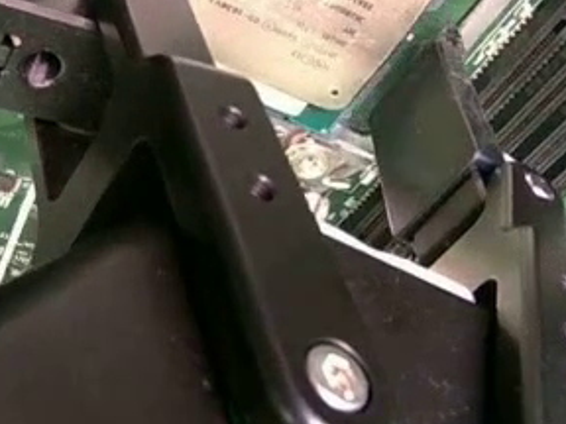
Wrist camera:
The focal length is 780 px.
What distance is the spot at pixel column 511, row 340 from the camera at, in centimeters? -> approximately 9.4 centimeters
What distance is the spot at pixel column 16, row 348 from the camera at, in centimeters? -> approximately 6.3 centimeters
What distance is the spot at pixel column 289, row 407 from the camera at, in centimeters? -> approximately 6.5 centimeters
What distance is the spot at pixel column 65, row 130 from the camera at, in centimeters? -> approximately 11.5 centimeters
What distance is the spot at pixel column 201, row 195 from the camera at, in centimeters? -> approximately 7.9 centimeters
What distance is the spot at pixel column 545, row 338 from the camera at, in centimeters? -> approximately 9.3 centimeters
